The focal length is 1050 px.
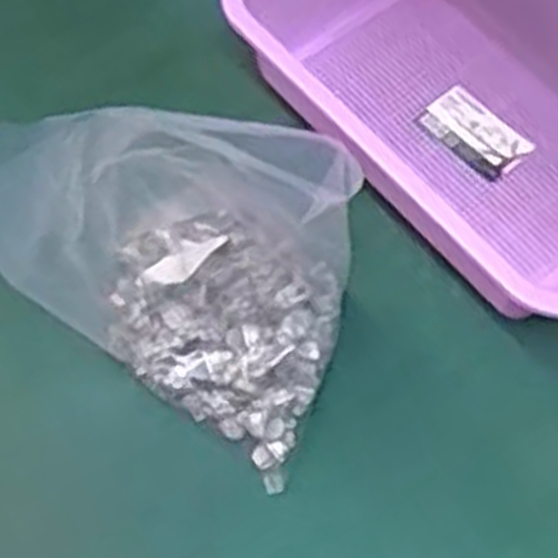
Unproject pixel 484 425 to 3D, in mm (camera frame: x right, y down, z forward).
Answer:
(116, 84, 627)

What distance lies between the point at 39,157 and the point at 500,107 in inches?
15.21

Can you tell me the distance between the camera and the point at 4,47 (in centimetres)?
70.2

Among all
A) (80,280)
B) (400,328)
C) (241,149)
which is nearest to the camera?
(241,149)

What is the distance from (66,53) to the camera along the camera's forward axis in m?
0.717

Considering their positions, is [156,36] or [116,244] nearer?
[116,244]

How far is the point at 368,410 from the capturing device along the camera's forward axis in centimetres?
61.6

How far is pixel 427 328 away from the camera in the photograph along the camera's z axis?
643mm

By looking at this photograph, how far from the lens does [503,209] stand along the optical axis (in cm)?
68.5

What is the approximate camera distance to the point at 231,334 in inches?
23.22

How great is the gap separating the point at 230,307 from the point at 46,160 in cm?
18.0

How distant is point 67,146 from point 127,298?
0.581ft

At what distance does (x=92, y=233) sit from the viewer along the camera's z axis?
1.774 ft

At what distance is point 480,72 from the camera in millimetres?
749

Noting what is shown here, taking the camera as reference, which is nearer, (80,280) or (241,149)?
(241,149)

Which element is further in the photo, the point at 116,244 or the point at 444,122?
the point at 444,122

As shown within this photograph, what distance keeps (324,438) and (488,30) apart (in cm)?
32.6

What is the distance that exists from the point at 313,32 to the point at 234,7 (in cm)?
9.5

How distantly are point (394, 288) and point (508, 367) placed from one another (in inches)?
3.15

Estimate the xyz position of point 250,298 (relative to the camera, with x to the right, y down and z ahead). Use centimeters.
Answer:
(-1.7, 1.1, 60.1)

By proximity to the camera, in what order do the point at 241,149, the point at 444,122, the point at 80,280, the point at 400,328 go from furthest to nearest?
the point at 444,122 > the point at 400,328 > the point at 80,280 > the point at 241,149

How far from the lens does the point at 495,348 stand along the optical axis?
25.46 inches

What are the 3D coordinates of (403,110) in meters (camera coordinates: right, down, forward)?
(0.081, -0.112, 0.709)
